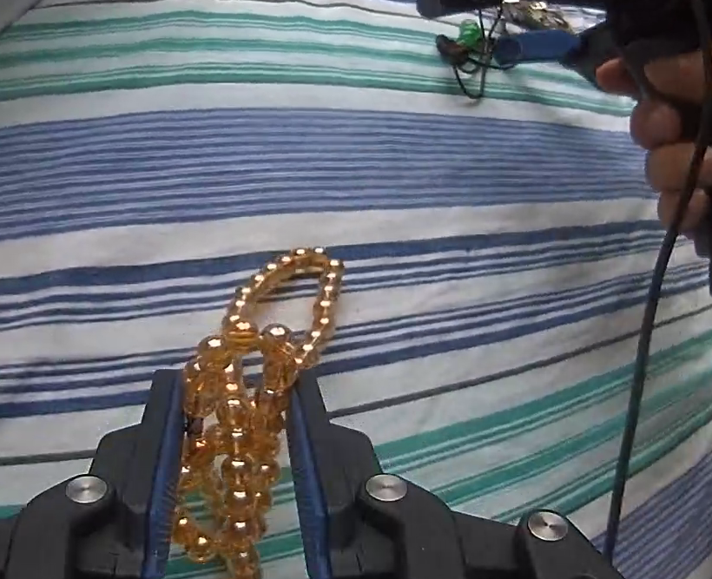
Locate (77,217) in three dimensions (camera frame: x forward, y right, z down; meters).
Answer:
(0.152, -0.087, -0.023)

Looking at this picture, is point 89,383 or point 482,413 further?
point 482,413

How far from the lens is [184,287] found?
158mm

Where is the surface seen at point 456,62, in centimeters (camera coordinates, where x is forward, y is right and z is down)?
(25.5, 5.6, -11.3)

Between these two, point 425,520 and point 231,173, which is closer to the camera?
point 425,520

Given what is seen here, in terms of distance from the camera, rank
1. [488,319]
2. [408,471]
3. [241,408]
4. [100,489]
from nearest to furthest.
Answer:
1. [100,489]
2. [241,408]
3. [408,471]
4. [488,319]

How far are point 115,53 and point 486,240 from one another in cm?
16.9

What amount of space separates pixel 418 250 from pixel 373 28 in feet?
0.418

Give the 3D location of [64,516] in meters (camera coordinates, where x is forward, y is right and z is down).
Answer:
(0.064, -0.040, 0.034)

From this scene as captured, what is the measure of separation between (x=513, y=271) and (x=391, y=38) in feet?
0.429

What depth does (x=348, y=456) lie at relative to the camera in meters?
0.090

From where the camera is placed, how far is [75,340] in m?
0.138

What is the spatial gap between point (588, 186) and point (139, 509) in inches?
10.12

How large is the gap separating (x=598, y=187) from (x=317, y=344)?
187 mm

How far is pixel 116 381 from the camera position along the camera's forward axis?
13.9 centimetres

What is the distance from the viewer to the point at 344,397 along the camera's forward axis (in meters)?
0.164

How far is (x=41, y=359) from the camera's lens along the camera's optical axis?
0.131 meters

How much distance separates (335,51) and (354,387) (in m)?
0.153

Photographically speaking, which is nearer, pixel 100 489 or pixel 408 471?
pixel 100 489

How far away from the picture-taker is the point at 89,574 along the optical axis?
60 millimetres

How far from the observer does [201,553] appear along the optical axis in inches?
4.44

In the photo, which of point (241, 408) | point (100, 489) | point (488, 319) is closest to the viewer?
point (100, 489)

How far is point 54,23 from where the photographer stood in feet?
0.591
